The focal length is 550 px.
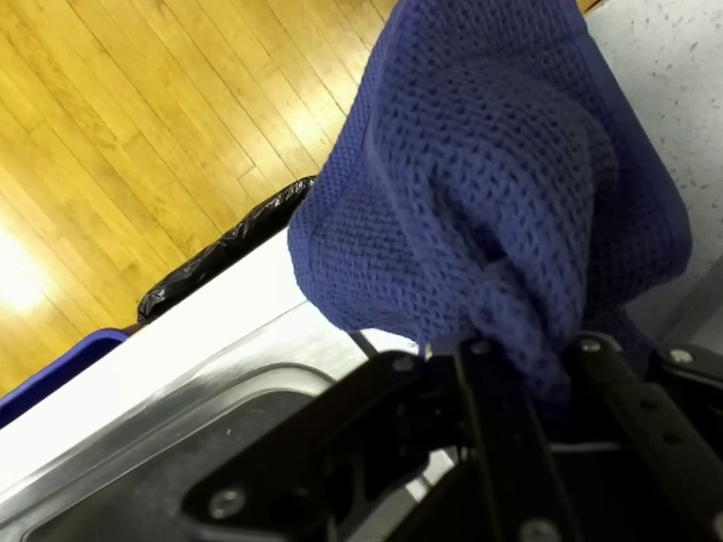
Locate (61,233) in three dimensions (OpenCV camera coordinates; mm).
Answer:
(-727, -91, 1397)

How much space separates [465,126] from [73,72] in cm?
133.7

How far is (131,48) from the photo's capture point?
3.915 feet

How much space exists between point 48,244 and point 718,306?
1.49m

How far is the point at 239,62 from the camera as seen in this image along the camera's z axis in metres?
1.16

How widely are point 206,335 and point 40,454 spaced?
7.37 inches

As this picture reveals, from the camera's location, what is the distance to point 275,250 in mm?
334

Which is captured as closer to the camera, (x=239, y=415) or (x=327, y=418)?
(x=327, y=418)

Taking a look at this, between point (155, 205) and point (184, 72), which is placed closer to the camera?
point (184, 72)

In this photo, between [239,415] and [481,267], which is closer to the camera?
[481,267]

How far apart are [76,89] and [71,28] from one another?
124mm

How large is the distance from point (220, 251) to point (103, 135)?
28.13 inches

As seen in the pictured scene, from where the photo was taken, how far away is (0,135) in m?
1.33

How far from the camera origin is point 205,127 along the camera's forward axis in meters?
1.22

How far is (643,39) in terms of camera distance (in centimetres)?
25.0

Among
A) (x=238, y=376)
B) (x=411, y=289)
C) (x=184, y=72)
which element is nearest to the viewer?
(x=411, y=289)

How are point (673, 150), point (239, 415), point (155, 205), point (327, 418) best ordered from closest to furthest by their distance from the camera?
1. point (327, 418)
2. point (673, 150)
3. point (239, 415)
4. point (155, 205)

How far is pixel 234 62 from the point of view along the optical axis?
45.57 inches

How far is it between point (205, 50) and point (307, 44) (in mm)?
220

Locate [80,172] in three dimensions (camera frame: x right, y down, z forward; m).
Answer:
(-0.647, -0.228, 1.324)

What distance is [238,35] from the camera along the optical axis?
1.14 m

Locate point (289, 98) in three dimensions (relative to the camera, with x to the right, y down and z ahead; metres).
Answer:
(-0.149, -0.362, 1.162)

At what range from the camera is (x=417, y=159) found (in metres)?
0.14
